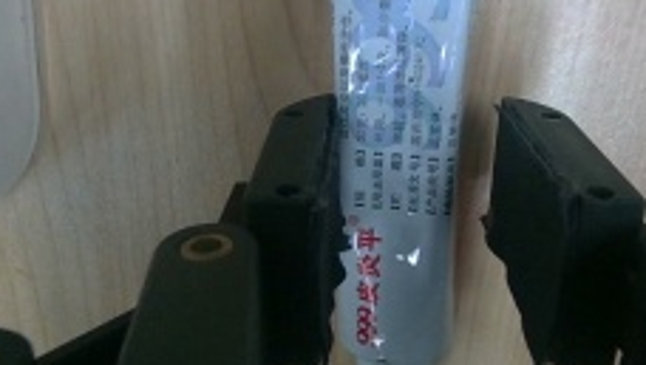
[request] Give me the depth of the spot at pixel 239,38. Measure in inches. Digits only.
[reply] 4.4
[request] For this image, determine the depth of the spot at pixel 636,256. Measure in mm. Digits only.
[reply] 70
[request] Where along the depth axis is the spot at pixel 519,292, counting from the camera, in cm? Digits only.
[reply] 8.6
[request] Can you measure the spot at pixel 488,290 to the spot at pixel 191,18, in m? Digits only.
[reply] 0.080
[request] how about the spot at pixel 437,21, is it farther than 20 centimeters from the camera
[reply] No
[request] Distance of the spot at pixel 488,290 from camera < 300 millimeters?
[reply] Yes
